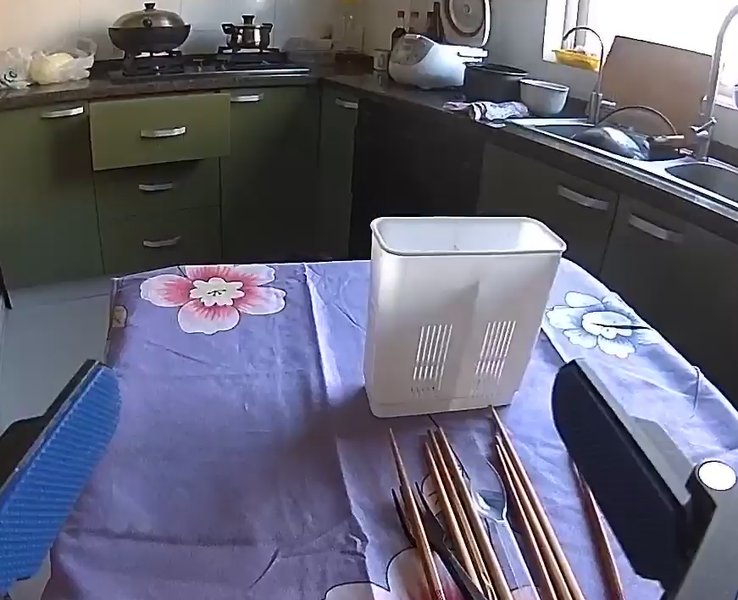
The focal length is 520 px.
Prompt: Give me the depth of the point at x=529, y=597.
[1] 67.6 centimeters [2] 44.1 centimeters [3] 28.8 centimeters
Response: 3

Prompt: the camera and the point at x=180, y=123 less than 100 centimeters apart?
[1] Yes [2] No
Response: 2

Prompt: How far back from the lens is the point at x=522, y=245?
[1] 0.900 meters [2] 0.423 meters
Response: 2

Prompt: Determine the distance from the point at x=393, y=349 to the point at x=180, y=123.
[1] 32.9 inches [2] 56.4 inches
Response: 2

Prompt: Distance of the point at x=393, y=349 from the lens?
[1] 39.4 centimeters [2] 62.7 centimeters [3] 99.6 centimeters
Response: 1

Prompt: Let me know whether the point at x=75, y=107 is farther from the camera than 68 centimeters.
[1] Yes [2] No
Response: 1

